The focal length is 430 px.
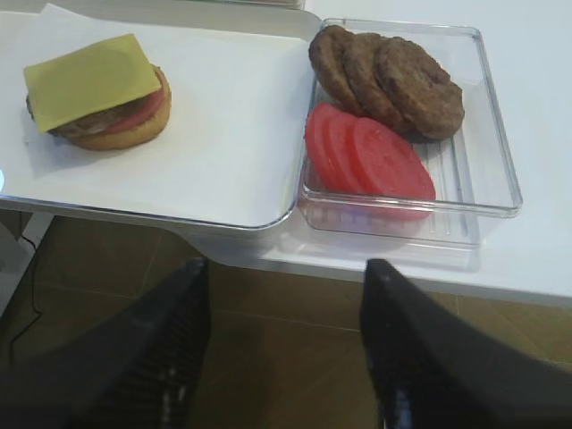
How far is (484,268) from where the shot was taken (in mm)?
296

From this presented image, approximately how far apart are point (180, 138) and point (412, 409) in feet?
1.024

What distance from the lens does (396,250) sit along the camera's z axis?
0.304 m

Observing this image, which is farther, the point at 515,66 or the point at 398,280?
the point at 515,66

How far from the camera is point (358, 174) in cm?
27.5

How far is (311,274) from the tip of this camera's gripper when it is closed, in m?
0.188

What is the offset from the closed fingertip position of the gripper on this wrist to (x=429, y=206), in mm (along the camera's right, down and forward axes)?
(86, -22, 143)

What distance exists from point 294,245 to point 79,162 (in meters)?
0.182

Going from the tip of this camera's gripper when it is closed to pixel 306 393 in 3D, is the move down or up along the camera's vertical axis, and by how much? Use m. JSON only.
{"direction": "down", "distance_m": 0.411}

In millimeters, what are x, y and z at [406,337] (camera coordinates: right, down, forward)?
(23, 26, 84)

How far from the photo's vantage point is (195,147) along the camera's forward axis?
1.155ft

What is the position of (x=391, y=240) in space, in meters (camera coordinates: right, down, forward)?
(0.072, 0.028, 0.308)

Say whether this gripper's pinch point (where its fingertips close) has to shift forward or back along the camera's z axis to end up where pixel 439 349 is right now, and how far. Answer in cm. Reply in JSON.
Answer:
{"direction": "back", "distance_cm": 5.0}

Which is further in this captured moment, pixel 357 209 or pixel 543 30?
pixel 543 30

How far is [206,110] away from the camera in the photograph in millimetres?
377

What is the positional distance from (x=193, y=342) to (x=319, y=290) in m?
1.054

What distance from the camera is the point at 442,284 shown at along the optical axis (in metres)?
0.294

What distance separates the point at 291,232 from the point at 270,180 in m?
0.047

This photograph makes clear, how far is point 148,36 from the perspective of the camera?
1.436 feet

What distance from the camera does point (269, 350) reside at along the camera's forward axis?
41.26 inches

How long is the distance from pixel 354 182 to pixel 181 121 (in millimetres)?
172

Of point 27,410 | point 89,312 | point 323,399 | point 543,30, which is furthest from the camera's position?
point 89,312

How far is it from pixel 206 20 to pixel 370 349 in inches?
16.06

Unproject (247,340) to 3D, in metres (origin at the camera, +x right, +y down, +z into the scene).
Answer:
(-0.100, 0.340, 1.062)

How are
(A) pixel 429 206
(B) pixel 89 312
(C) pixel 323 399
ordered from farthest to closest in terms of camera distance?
(B) pixel 89 312 → (C) pixel 323 399 → (A) pixel 429 206

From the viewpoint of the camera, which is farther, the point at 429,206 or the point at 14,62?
the point at 14,62

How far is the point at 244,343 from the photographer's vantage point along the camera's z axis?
3.470ft
